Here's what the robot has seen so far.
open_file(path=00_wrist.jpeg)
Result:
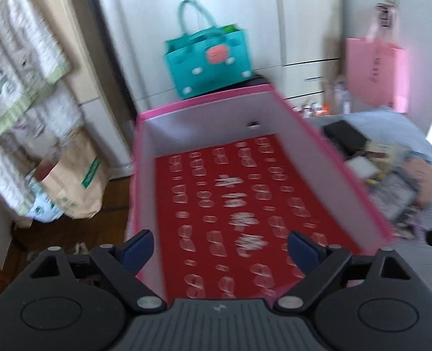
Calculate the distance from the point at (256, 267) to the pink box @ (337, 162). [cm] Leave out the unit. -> 14.0
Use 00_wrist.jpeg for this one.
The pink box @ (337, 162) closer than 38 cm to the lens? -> Yes.
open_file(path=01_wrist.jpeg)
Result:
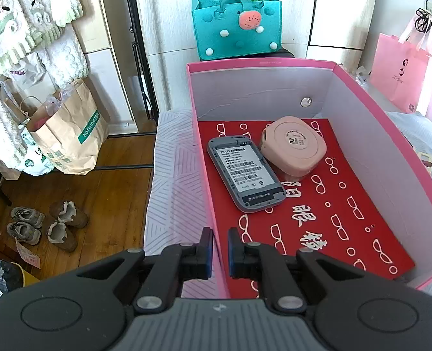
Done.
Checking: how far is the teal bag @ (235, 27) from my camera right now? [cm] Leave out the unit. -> 66.5
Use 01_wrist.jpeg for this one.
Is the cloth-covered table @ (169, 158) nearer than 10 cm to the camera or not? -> No.
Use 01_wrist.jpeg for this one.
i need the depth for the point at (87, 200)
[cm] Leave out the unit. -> 107.3
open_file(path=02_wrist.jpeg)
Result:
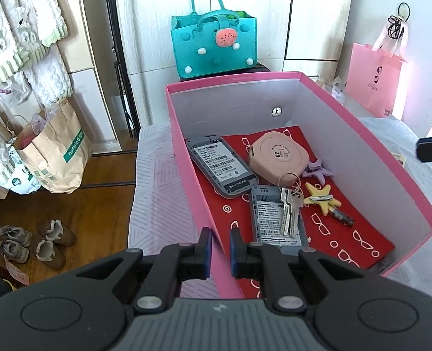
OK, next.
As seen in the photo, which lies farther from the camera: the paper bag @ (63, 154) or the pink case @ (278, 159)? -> paper bag
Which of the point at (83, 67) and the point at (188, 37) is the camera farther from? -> point at (83, 67)
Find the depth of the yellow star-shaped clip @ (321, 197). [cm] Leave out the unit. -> 27.6
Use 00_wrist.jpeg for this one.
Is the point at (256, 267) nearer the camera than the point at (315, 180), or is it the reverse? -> point at (256, 267)
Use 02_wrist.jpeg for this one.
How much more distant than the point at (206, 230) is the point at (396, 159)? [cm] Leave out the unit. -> 6.0
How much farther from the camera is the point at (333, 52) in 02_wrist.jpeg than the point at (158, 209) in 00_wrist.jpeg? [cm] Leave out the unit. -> 73.6
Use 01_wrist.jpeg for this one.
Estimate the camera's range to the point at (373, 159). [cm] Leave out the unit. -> 24.3
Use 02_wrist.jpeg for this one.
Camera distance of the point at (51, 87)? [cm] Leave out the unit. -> 81.7
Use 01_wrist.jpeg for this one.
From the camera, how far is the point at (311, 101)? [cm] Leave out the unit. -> 32.3
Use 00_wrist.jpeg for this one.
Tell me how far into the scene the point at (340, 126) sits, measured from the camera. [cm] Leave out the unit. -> 40.4
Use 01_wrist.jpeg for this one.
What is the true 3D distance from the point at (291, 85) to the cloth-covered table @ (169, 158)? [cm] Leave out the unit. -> 19.1
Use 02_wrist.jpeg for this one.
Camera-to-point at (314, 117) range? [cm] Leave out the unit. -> 32.7
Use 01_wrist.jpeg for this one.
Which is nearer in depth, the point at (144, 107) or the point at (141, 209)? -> point at (141, 209)
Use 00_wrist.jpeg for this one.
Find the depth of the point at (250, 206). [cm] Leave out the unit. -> 30.1
